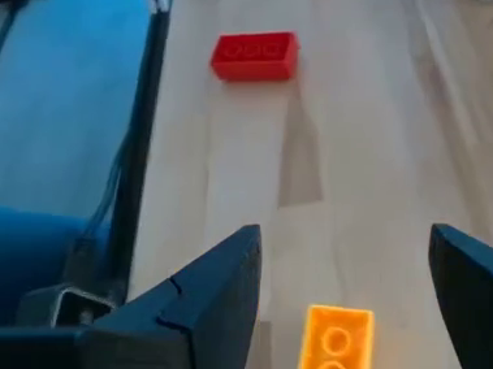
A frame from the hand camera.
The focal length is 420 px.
(1) Out of reach or not: with a 20 inches straight-line reach from the fingertips, is the red block at (x=254, y=57) out of reach?
Solution: no
(2) To reach the red block at (x=254, y=57), which is stationary, would the orange block at (x=334, y=359) move closer to the camera or farther from the camera?
Solution: farther
(3) To reach the orange block at (x=334, y=359), which vertical direction in the picture must the red block at (x=254, y=57) travel?
Solution: down
(4) To get to the red block at (x=254, y=57) in this view, which way must the orange block at (x=334, y=359) slide, left or right?
Solution: left
